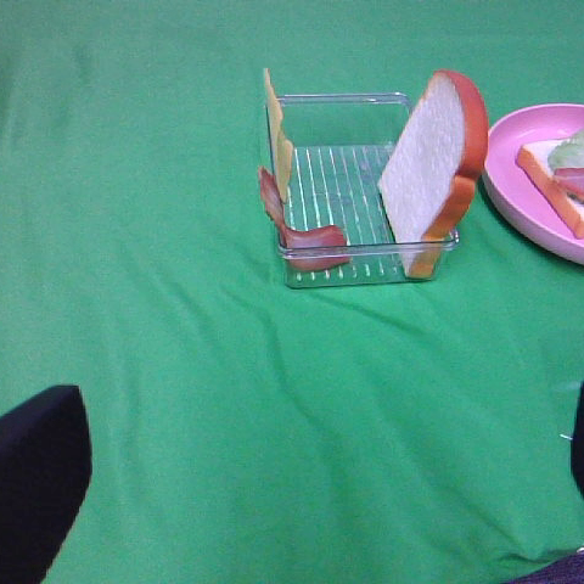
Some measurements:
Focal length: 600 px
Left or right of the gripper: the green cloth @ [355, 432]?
right
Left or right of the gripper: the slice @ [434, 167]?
right
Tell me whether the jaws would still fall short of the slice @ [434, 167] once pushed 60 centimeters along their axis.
no
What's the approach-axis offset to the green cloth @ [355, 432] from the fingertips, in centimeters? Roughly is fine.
about 22 centimeters
